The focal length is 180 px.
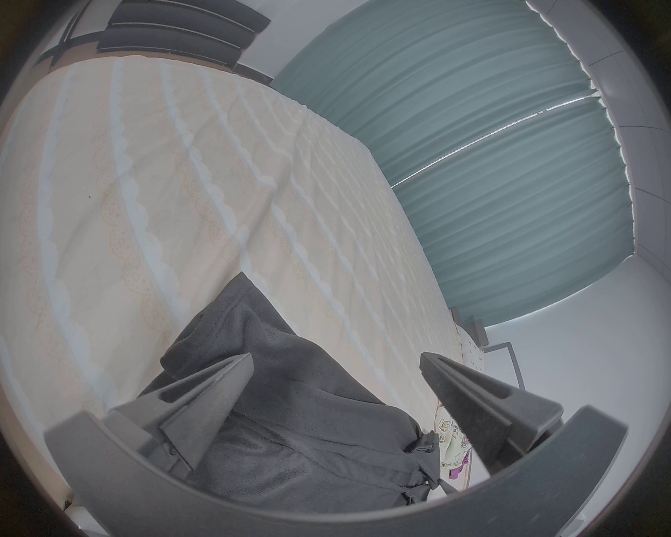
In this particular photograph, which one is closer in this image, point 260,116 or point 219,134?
point 219,134

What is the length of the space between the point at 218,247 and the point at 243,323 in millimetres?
71

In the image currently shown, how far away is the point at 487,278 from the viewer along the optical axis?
4.446 feet

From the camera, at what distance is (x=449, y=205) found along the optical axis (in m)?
1.266

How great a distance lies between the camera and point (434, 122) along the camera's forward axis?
1044mm

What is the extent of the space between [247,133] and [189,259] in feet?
0.755

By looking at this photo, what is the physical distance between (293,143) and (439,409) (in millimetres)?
783

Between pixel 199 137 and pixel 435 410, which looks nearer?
pixel 199 137

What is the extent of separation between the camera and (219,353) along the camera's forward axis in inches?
4.02

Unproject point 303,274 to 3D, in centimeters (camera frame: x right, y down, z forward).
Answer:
(-3.8, 0.8, 21.6)

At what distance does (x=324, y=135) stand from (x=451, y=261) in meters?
1.475

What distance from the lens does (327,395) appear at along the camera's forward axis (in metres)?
0.157

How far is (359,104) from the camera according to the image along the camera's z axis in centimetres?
119.3

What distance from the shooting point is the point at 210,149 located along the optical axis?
0.541 ft

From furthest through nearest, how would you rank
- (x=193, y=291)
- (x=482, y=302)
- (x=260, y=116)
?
(x=482, y=302), (x=260, y=116), (x=193, y=291)

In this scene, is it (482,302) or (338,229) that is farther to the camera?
(482,302)

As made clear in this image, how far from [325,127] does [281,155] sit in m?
0.421

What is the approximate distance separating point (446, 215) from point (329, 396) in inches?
62.03

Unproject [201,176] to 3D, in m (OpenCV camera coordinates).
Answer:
(-0.136, -0.093, 0.147)

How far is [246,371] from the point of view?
8.5cm

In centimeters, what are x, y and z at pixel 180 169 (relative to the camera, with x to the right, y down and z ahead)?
(-15.0, -9.6, 13.0)

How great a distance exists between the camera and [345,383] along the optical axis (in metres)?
0.180

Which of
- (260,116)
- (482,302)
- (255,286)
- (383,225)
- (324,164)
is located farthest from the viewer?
(482,302)
